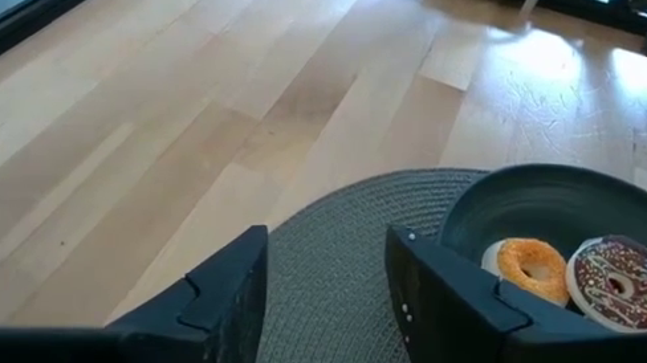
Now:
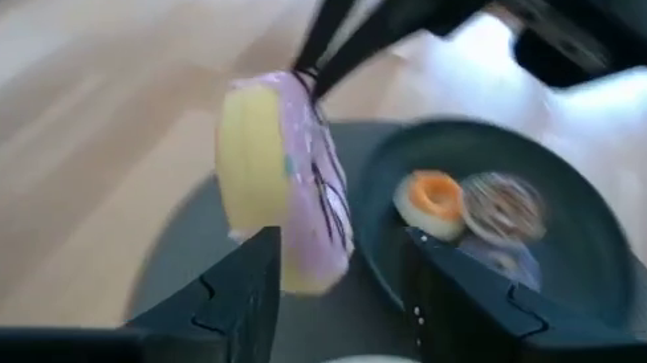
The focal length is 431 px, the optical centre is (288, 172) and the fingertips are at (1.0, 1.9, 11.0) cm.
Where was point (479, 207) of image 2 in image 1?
[590, 280]
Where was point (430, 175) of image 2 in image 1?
[523, 242]
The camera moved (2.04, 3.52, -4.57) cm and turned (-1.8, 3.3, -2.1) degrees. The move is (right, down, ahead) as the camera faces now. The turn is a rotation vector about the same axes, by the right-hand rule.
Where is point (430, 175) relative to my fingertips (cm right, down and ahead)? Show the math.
Match in image 1: (523, 242)
Lens distortion: small
With the camera's turn undone = (523, 242) rotated by (1.8, -3.3, 2.1) degrees = (488, 234)
Shift in y = 234 - 175 = 59 px
Pixels from centre = 234 - 172 = 62 px
Depth = (focal length * move down - pixels from centre * move ahead) / shift = (431 * 3.52 - 62 * (-4.57)) / 59 = (1517.12 - (-283.34)) / 59 = 1800.46 / 59 = 30.5 cm
Right of the camera = (x - centre x) * depth / focal length = (430 - 288) * 30.5 / 431 = 10.0 cm
Down from the camera = (y - centre y) * depth / focal length = (175 - 172) * 30.5 / 431 = 0.2 cm
Offset = (right, down, depth) - fingertips = (10.0, 0.2, 30.5) - (1.0, 1.9, 11.0) = (9.0, -1.7, 19.5) cm
Between the fingers? no
